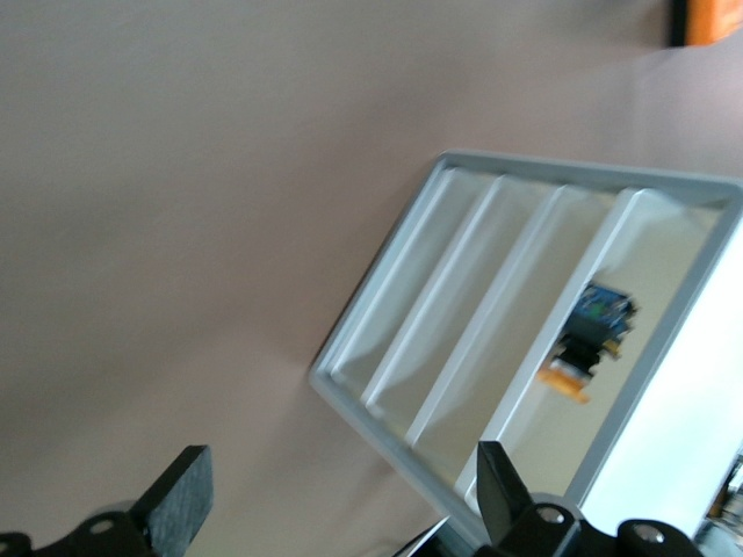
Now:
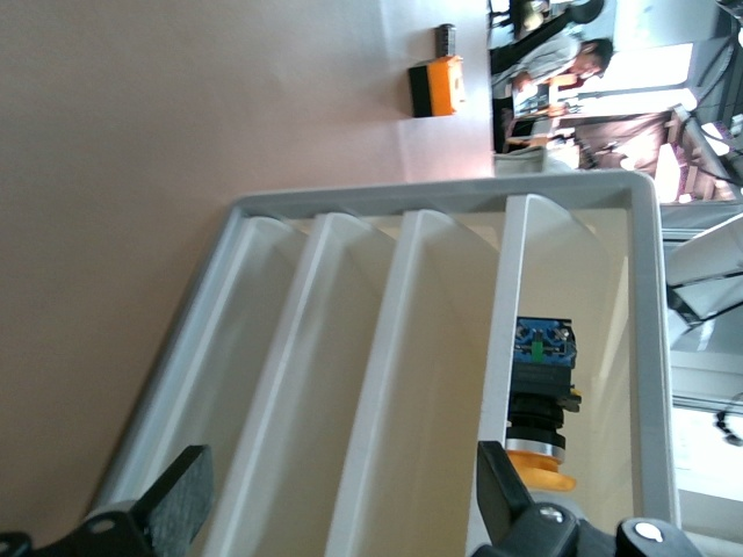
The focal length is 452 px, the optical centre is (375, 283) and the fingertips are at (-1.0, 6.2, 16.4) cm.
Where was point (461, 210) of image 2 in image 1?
[596, 188]
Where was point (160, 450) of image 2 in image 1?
[358, 328]
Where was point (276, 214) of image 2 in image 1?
[470, 166]
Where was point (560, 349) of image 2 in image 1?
[610, 315]
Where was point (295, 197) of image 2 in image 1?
[482, 159]
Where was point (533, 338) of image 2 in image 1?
[596, 301]
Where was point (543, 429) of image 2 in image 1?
[580, 360]
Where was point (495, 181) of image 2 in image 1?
[620, 173]
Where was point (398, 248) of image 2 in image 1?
[533, 215]
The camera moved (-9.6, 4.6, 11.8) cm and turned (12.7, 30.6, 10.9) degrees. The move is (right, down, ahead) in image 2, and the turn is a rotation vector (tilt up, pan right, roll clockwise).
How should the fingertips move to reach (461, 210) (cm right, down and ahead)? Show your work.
Same point in image 1: (596, 188)
Lens distortion: small
Without the rotation = (596, 188) rotated by (-12.7, -30.6, -10.9) degrees = (328, 282)
Parallax in x = 328 - 461 = -133 px
Pixels from centre = 328 - 375 = -47 px
Depth = (focal length × move right - pixels from centre × move ahead) / parallax = (452 × (-9.6) - (-47) × 11.8) / (-133) = (-4339.2 - (-554.6)) / (-133) = -3784.6 / (-133) = 28.5 cm
Right of the camera = (x - centre x) × depth / focal length = (461 - 375) × 28.5 / 452 = 5.4 cm
Down from the camera = (y - centre y) × depth / focal length = (210 - 283) × 28.5 / 452 = -4.6 cm
From the fingertips = (right, down, depth) - fingertips = (5.4, -4.6, 28.5) - (-1.0, 6.2, 16.4) = (6.4, -10.8, 12.1) cm
Between the fingers? no
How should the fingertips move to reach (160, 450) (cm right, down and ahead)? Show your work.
Same point in image 1: (358, 328)
Lens distortion: too large to triangulate
Depth by eye ≈ 27.1 cm
Right of the camera ≈ -13.0 cm
Down from the camera ≈ 10.2 cm
From the fingertips = (right, down, depth) - fingertips = (-13.0, 10.2, 27.1) - (-1.0, 6.2, 16.4) = (-12.0, 4.0, 10.7) cm
Between the fingers? no
